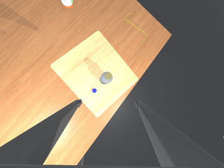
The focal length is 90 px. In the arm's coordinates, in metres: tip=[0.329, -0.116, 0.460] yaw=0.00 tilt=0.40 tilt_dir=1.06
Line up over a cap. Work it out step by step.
Cap: pixel (94, 90)
Spot straight below the gripper: (98, 92)
Gap right in the picture ≈ -0.023 m
Gap up in the picture ≈ 0.013 m
Picture right, in the arm's axes = (cos(yaw), sin(yaw)) = (cos(0.00), sin(0.00)) = (1.000, 0.000)
Picture up, in the arm's axes = (-sin(yaw), cos(yaw)) = (0.000, 1.000)
Move = gap right * picture right + gap up * picture up = -0.023 * (1.000, 0.000) + 0.013 * (0.000, 1.000) = (-0.023, 0.013) m
Target = tip + move = (0.329, -0.116) + (-0.023, 0.013) = (0.306, -0.103) m
Distance to move = sqrt((-0.023)^2 + 0.013^2) = 0.026 m
Lined up to begin with (within 0.02 m)? 0.026 >= 0.02, so no
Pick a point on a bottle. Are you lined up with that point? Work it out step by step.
Bottle: pixel (107, 76)
Spot straight below the gripper: (98, 92)
Gap right in the picture ≈ 0.030 m
Gap up in the picture ≈ 0.073 m
Picture right, in the arm's axes = (cos(yaw), sin(yaw)) = (cos(0.00), sin(0.00)) = (1.000, 0.000)
Picture up, in the arm's axes = (-sin(yaw), cos(yaw)) = (0.000, 1.000)
Move = gap right * picture right + gap up * picture up = 0.030 * (1.000, 0.000) + 0.073 * (0.000, 1.000) = (0.030, 0.073) m
Target = tip + move = (0.329, -0.116) + (0.030, 0.073) = (0.359, -0.043) m
Distance to move = sqrt(0.030^2 + 0.073^2) = 0.079 m
Lined up (within 0.02 m)? 0.079 >= 0.02, so no
